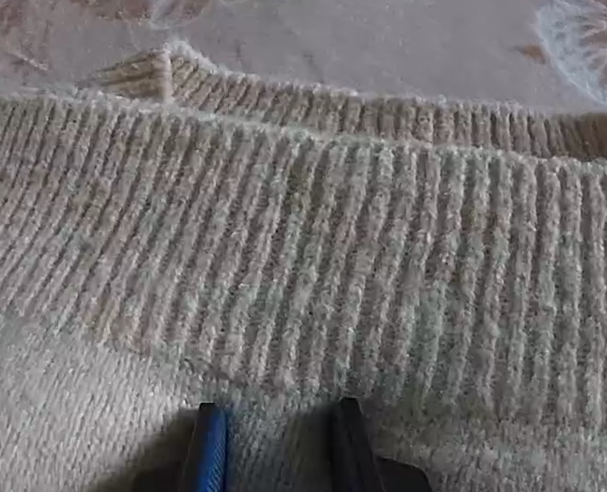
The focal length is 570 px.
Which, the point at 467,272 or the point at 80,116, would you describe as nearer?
the point at 467,272

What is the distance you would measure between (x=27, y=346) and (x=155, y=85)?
82 millimetres

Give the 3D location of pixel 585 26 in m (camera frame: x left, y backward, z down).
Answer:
(-0.092, -0.164, -0.072)

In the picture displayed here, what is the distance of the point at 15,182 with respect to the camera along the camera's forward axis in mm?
141

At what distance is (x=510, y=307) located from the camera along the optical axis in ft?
0.367

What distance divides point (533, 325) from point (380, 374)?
0.033 meters

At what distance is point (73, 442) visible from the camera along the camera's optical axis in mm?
111

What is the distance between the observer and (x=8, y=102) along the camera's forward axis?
0.499 feet

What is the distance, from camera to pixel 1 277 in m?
0.131

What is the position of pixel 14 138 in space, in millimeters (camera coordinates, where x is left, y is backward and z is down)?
(80, -146, -31)

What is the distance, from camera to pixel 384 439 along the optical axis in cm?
10.9

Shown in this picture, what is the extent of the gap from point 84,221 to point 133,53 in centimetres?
7.6

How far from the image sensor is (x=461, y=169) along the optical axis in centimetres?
12.4

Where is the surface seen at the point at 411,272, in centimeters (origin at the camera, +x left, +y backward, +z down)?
(-2.2, -11.9, 0.5)

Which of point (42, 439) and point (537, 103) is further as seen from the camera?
point (537, 103)

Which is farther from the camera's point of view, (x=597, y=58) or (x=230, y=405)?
(x=597, y=58)

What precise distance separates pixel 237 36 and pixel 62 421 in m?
0.127

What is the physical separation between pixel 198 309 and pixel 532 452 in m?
0.075

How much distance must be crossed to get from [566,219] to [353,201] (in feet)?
0.153

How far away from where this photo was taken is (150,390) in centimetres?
11.7

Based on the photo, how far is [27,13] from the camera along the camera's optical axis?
8.07 inches
